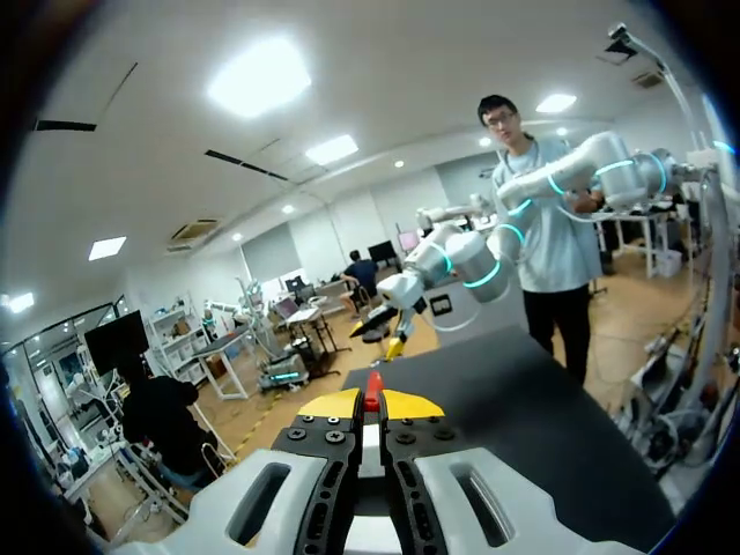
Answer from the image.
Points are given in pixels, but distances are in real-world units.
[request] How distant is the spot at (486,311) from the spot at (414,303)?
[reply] I get 1.434 m.
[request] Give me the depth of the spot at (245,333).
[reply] 2.878 m, roughly.
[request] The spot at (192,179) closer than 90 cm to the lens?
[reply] nope
